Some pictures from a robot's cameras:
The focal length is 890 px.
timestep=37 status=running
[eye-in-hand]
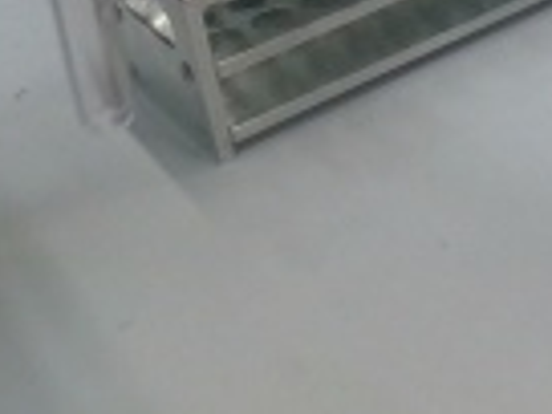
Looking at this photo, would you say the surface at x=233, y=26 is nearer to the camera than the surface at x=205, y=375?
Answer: No
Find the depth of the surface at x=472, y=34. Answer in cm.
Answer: 40.9
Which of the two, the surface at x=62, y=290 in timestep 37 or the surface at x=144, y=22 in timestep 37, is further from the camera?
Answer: surface at x=144, y=22 in timestep 37
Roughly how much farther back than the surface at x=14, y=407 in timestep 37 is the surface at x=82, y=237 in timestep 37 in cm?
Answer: 6.3
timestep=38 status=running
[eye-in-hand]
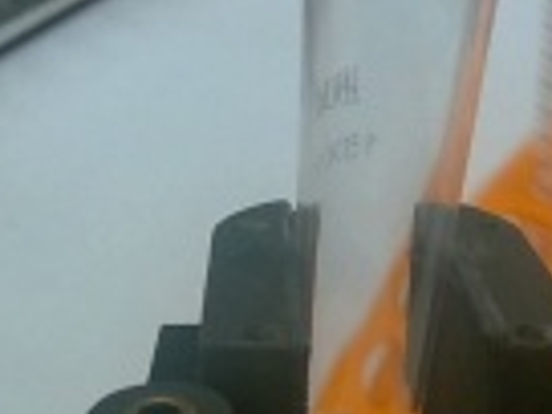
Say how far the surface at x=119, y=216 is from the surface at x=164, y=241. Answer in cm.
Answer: 2.2
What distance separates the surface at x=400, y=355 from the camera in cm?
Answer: 8.6
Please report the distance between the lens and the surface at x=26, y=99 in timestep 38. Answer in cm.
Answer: 36.5
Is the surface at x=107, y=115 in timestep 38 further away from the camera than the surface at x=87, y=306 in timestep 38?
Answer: Yes
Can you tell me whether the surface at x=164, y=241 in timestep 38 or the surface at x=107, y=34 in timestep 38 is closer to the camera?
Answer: surface at x=164, y=241 in timestep 38
